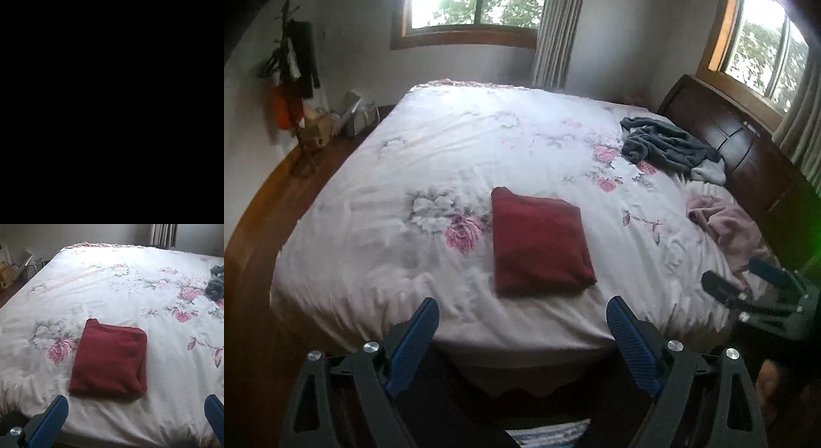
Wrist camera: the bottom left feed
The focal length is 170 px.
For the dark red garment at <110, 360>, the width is 0.245m.
